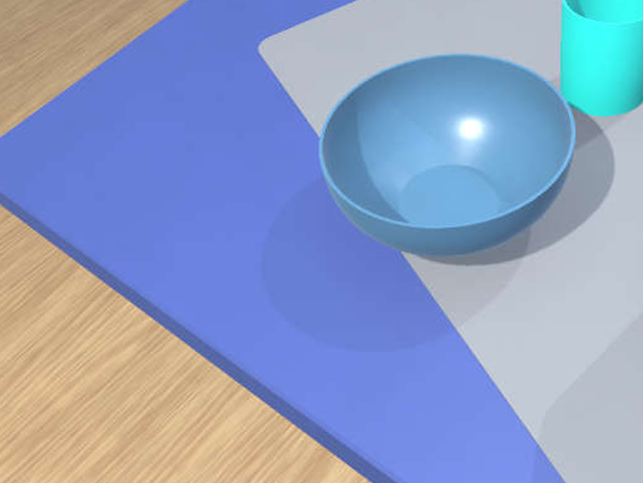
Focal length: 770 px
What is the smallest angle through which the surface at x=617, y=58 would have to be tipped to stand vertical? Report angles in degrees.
2
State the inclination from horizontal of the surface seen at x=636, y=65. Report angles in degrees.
88
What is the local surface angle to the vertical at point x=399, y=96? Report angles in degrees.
17
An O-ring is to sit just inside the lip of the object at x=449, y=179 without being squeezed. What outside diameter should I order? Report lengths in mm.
117
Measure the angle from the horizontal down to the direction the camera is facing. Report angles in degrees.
48
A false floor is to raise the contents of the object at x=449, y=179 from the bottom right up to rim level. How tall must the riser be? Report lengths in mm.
48
